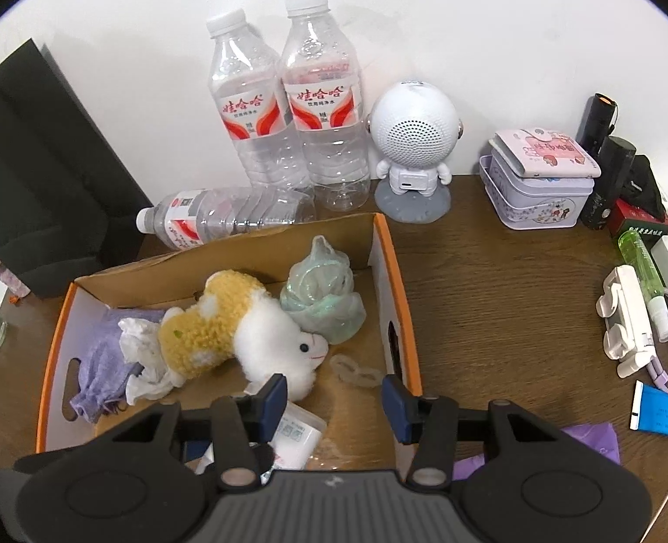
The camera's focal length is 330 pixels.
I'd like to know the distance between the bench at (x=510, y=304) and the tub at (x=298, y=436). Measure in cm. A rough figure will do. Reply in plain English. The Euclidean distance from the bench at (x=510, y=304) to the tub at (x=298, y=436) measures 21 centimetres.
how far away is the tub at (x=298, y=436) from the camera in this shot
Measure in cm. A rough figure will do. Reply in plain English. The depth of the tub at (x=298, y=436) is 18 centimetres.
Depth reading at the bench at (x=510, y=304) in cm? A rough figure will do. Reply in plain English. From the lens, the bench at (x=510, y=304) is about 26 centimetres away.
Depth of the point at (x=534, y=308) from the viewer in cm? A rough figure will do. Reply in plain English. The point at (x=534, y=308) is at a depth of 25 centimetres.
How far do you reckon the point at (x=191, y=339) is from the point at (x=185, y=107) in cm? A rough figure will do. Reply in plain English. Straight-line distance, the point at (x=191, y=339) to the point at (x=185, y=107): 24 centimetres.
camera to the point at (x=185, y=107) distance pls
Measure in cm. A rough figure will do. Reply in plain English. Looking through the camera, the point at (x=185, y=107) is about 29 centimetres away.
How long would a straight line from the point at (x=319, y=109) to the point at (x=534, y=308) be in cm? A rough figure will do. Reply in plain English. The actual distance between the point at (x=319, y=109) and the point at (x=534, y=308) is close to 25 centimetres.
How far away does the point at (x=319, y=109) sit from the point where this was shot in cm? A rough figure will do. Reply in plain English. Along the camera's viewing axis, the point at (x=319, y=109) is 24 centimetres out.
